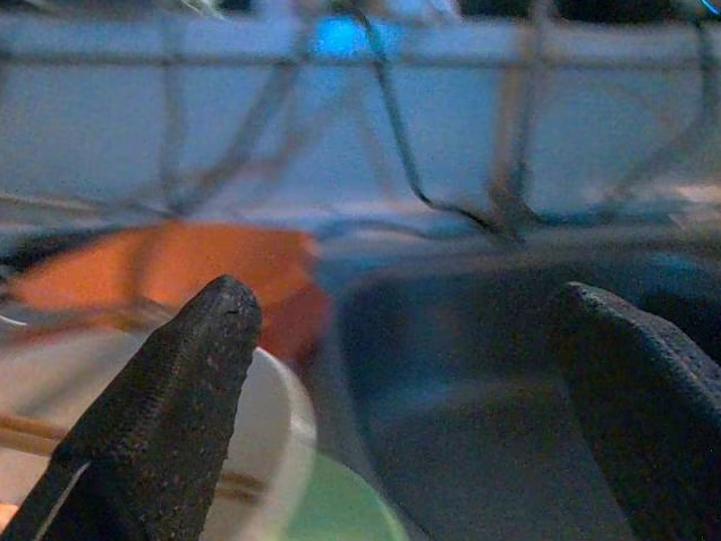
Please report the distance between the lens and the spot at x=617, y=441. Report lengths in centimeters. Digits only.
7.5
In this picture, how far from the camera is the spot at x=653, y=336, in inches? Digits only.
2.8
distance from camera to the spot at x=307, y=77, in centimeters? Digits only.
45.9
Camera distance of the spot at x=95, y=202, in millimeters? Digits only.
479
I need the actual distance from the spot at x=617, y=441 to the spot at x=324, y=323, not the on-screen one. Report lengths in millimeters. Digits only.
304
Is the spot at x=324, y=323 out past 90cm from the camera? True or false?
false
